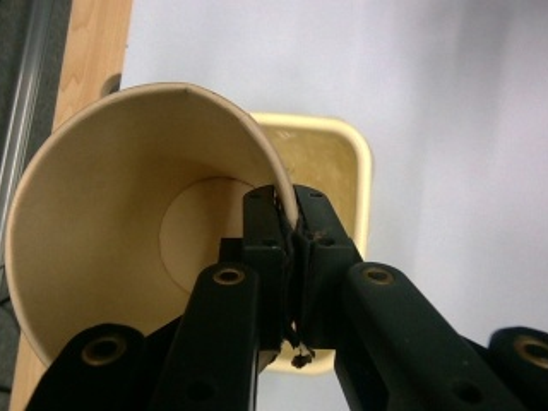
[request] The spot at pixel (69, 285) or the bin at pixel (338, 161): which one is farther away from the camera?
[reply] The bin at pixel (338, 161) lies farther out.
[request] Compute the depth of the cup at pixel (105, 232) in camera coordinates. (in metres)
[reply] I'd estimate 0.16 m.
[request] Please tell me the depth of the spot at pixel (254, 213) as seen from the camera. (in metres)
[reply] That's 0.09 m.
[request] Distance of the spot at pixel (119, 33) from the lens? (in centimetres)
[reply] Somewhere near 44 cm.
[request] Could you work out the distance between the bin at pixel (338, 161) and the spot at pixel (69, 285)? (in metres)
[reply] Estimated: 0.18 m.
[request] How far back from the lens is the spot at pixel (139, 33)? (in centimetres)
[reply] 42 cm.
